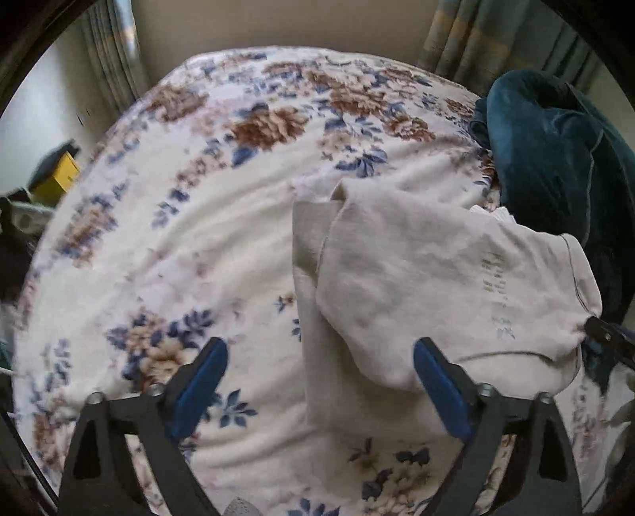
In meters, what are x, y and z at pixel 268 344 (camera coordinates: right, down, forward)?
(-0.064, 0.100, 0.299)

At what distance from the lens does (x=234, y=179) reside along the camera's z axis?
1.361ft

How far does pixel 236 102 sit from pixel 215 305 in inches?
22.43

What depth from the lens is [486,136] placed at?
47.2cm

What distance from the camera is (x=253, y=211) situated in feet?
1.271

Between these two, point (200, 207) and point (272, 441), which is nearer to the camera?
point (272, 441)

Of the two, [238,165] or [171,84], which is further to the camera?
[171,84]

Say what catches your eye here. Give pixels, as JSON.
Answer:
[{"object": "white garment", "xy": [417, 278]}]

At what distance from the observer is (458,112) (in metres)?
0.584

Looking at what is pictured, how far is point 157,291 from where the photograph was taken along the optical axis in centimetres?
31.9

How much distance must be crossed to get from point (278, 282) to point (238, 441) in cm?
23.1

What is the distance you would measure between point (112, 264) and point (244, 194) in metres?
0.298

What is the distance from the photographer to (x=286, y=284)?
0.338 metres

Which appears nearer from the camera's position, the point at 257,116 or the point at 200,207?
the point at 200,207

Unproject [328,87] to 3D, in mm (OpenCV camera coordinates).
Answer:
(31, -543, 585)

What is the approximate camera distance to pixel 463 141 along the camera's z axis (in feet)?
1.726

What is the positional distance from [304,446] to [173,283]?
0.297 metres

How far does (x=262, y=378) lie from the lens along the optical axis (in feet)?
0.911
